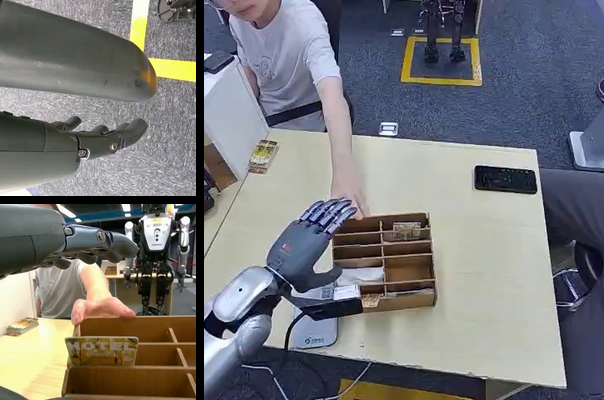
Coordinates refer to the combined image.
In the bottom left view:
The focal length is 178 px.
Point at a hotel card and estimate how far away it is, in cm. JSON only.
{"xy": [101, 350], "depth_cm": 14.5}
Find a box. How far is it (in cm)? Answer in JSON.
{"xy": [145, 380], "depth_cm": 15.3}
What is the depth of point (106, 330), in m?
0.214
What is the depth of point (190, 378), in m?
0.143
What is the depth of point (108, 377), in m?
0.156
